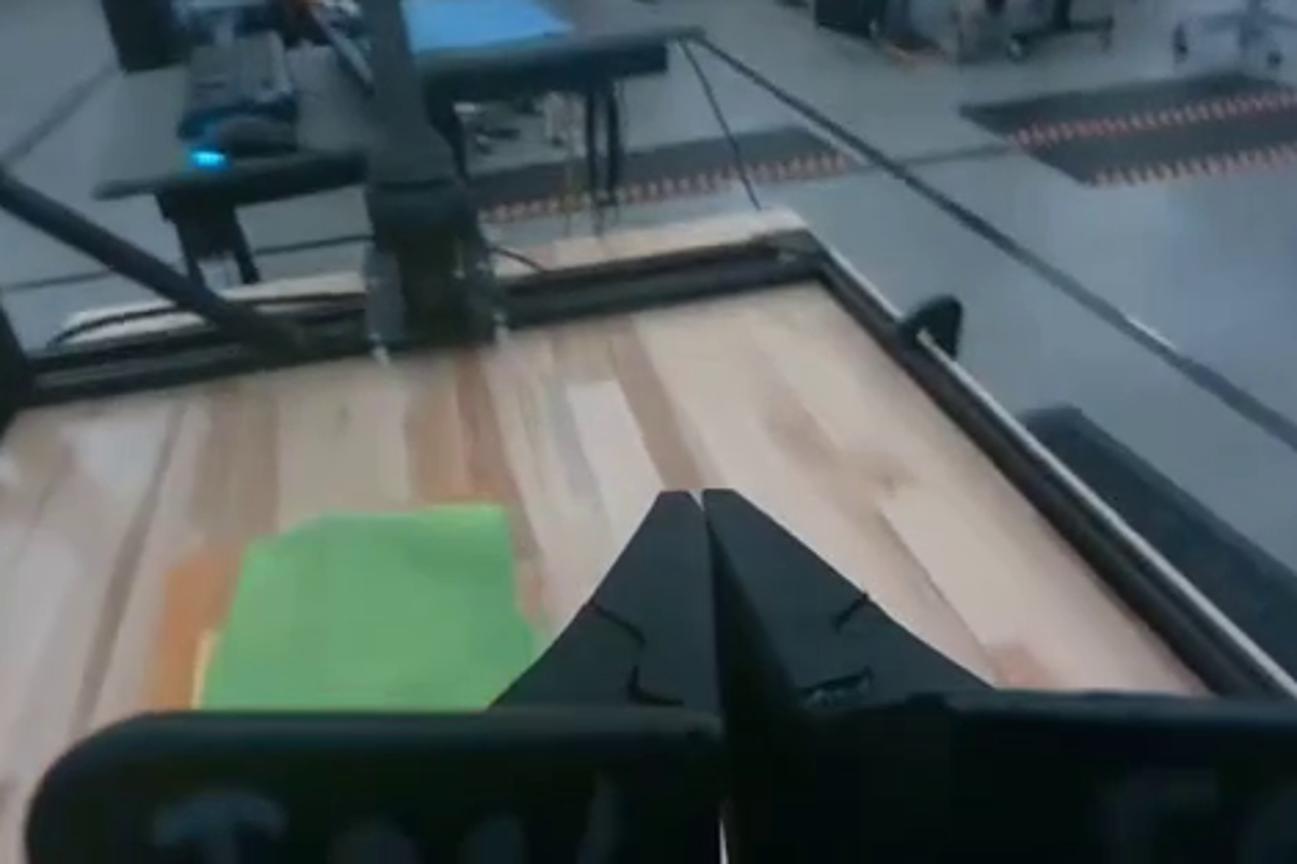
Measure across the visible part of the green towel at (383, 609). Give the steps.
Real size ≈ 13.8 cm
Edges: (230, 613), (517, 606)
Size in the image = √((517 - 230)² + (613 - 606)²) = 287 px
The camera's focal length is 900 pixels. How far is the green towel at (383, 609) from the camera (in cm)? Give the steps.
Depth = focal length × real size / size in the image = 900 × 13.8 / 287 = 43.3 cm
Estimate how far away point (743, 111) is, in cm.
414.9
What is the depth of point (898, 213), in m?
3.114
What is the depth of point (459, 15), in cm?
131.1
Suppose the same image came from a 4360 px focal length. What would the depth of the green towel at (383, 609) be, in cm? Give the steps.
Depth = focal length × real size / size in the image = 4360 × 13.8 / 287 = 209.6 cm
